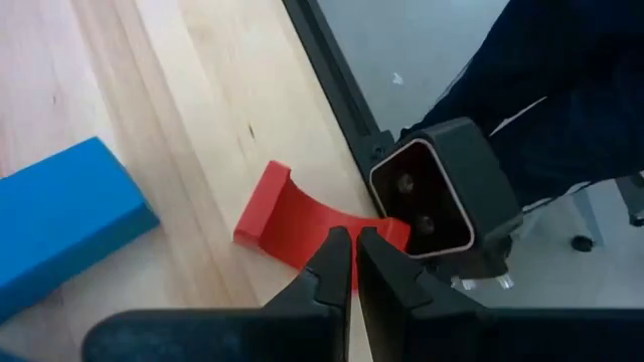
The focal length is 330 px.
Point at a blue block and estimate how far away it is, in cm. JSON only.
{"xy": [74, 209], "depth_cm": 9.8}
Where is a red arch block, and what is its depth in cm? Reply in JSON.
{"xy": [285, 224], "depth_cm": 13.8}
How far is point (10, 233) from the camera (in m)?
0.09
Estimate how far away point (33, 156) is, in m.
0.12
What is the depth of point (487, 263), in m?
0.12
